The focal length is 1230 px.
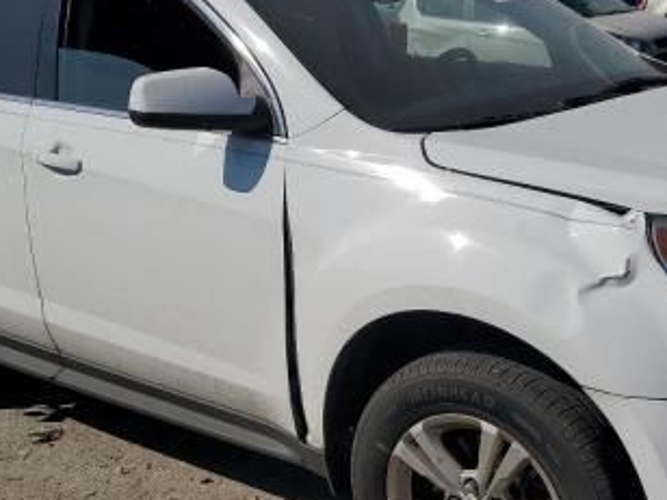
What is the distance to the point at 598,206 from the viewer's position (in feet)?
8.80

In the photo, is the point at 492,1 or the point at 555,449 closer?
the point at 555,449

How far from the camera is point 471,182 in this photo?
2.87m

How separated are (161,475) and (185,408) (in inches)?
26.3

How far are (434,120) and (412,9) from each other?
754mm

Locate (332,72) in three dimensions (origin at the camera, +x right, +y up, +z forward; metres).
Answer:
(0.00, 0.48, 3.37)

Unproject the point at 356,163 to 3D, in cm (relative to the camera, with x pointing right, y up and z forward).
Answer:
(6, 22, 310)

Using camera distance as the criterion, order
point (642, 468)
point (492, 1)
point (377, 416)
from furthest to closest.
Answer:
point (492, 1)
point (377, 416)
point (642, 468)

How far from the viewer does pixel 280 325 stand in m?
3.29

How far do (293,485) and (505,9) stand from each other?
1750 millimetres

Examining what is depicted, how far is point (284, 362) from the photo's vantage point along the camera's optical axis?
10.9 feet

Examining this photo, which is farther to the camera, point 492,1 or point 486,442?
point 492,1

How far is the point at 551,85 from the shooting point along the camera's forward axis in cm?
367

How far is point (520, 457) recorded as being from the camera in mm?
2805

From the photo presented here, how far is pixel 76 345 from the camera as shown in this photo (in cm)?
400

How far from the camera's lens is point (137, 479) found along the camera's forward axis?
168 inches

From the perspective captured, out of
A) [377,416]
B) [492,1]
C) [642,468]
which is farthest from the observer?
[492,1]

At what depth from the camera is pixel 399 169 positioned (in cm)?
301

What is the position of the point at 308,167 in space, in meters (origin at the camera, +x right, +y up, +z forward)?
(-0.06, 0.21, 3.19)

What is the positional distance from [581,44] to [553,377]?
5.50 ft

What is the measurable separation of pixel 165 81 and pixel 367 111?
20.7 inches

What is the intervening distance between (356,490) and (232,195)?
0.85 metres
